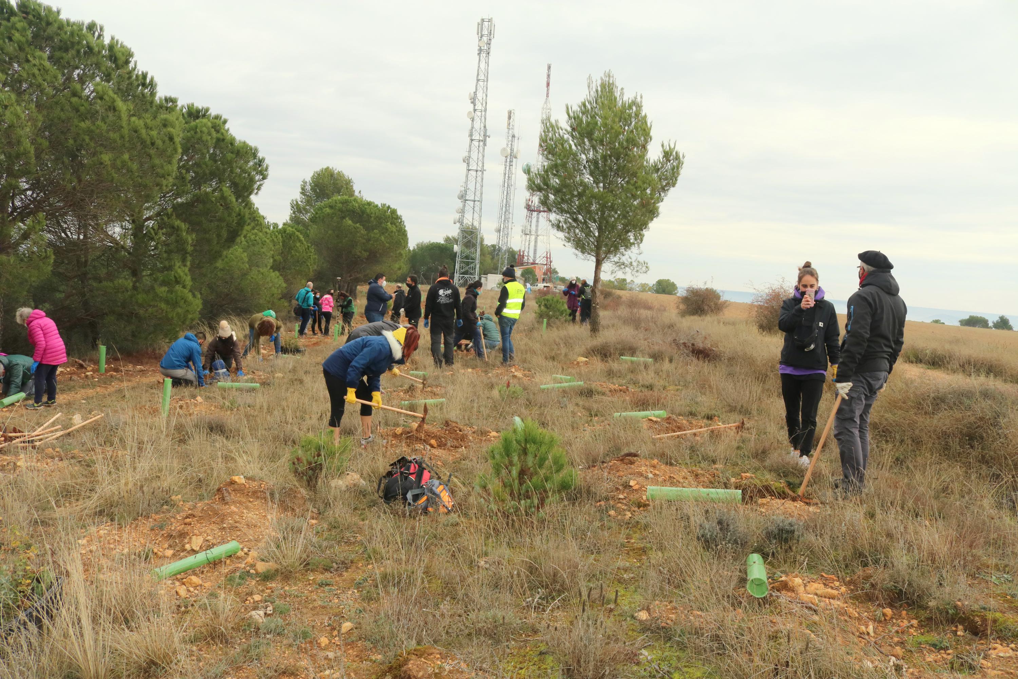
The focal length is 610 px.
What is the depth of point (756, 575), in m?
3.182
